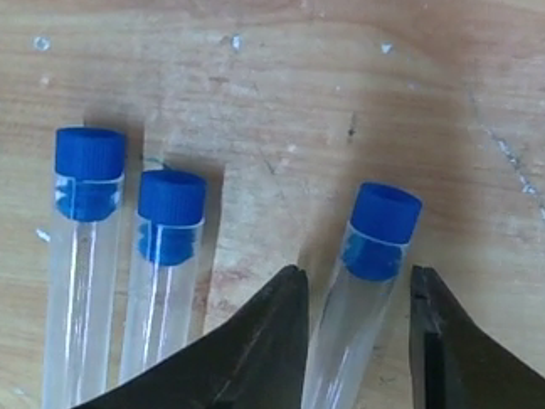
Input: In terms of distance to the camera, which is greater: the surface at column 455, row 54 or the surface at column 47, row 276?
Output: The surface at column 47, row 276.
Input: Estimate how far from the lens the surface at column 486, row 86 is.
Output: Approx. 0.137 metres.
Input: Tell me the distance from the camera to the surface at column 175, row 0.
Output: Approx. 0.145 metres.
